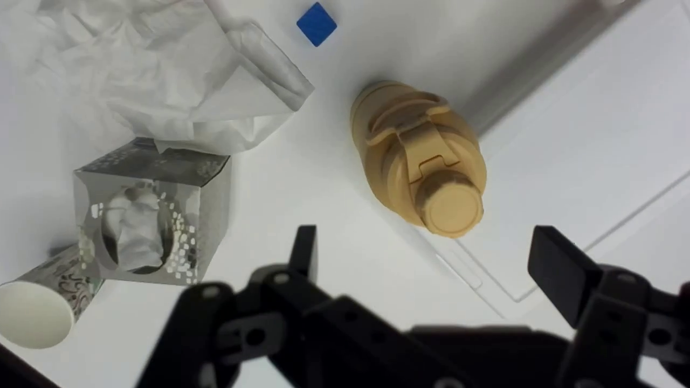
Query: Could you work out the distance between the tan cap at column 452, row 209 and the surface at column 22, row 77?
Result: 49.3cm.
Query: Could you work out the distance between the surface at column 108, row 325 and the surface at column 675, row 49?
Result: 74.5cm.
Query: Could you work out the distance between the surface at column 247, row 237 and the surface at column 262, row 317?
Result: 43.1cm.
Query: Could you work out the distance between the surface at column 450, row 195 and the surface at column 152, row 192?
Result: 27.2cm.
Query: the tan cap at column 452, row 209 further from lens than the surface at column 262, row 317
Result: Yes.
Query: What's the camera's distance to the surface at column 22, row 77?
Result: 44.3cm.
